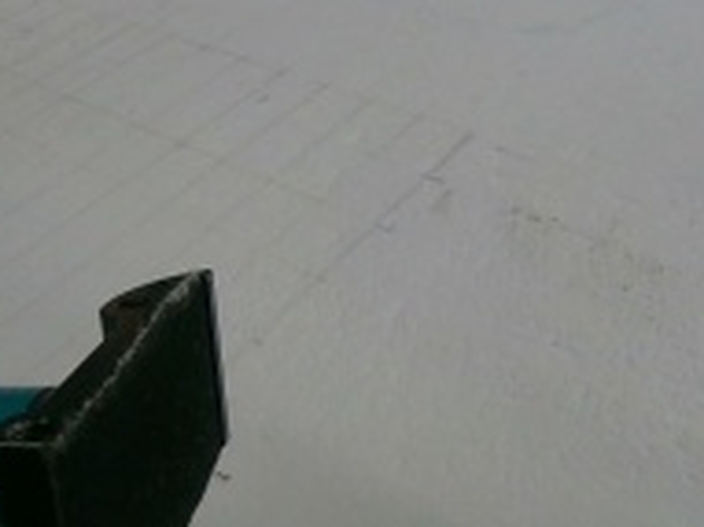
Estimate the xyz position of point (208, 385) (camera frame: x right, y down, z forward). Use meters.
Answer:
(-0.017, 0.015, 0.098)

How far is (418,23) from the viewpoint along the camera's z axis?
291 millimetres

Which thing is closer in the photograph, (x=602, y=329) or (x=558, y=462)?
(x=558, y=462)

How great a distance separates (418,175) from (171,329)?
14.7 centimetres

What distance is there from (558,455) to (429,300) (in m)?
0.052

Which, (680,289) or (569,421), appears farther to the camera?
(680,289)

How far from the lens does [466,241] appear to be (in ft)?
0.676

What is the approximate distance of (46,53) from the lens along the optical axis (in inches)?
12.49

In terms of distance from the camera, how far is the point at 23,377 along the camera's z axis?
7.53 inches

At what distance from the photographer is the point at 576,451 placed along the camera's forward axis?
6.19 inches

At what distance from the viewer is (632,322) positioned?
179 millimetres

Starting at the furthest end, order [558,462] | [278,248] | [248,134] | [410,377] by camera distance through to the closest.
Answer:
[248,134] → [278,248] → [410,377] → [558,462]

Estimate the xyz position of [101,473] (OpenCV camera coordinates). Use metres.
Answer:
(-0.022, 0.019, 0.072)

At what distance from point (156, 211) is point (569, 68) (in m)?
0.137

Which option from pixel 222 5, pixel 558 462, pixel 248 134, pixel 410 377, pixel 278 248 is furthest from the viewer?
pixel 222 5

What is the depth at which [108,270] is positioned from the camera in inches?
8.44

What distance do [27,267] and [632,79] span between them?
7.31 inches

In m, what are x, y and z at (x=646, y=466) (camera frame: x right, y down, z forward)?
(0.059, 0.040, 0.153)

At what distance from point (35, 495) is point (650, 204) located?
7.02 inches

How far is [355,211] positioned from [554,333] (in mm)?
67

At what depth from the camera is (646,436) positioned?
0.515ft

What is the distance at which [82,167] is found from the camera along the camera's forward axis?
0.254m

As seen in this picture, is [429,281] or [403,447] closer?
[403,447]
